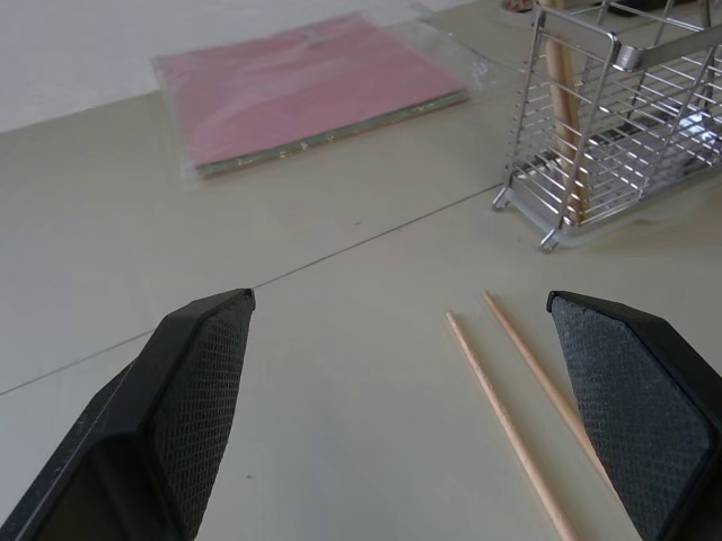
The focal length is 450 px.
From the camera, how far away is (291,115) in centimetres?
47.1

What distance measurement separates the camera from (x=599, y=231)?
0.32 metres

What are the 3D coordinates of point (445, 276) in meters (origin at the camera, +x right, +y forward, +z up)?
(0.058, 0.306, -0.003)

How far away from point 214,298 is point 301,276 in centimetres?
22.9

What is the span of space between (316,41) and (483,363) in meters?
0.51

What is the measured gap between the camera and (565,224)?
0.30 metres

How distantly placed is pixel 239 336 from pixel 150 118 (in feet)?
1.64

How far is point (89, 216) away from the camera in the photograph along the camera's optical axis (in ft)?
1.29

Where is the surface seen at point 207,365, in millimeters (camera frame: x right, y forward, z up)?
(-25, 74, -15)

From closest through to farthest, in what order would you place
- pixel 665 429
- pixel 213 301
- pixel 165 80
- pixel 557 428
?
pixel 665 429
pixel 213 301
pixel 557 428
pixel 165 80

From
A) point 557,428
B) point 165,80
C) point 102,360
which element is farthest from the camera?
point 165,80

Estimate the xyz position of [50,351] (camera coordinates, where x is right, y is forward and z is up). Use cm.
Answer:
(-20.7, 29.8, -5.3)

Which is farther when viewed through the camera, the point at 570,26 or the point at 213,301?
the point at 570,26

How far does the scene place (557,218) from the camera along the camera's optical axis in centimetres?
29.8

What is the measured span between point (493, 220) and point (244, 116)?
29.4 cm

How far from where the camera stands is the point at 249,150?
0.43 metres

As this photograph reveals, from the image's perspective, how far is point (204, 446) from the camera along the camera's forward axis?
2.85 inches

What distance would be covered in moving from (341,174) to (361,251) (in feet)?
0.34

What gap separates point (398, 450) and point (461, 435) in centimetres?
3.3

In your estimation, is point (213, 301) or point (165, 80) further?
point (165, 80)

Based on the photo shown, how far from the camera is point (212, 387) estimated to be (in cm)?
7.6

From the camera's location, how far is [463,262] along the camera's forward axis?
1.031 feet
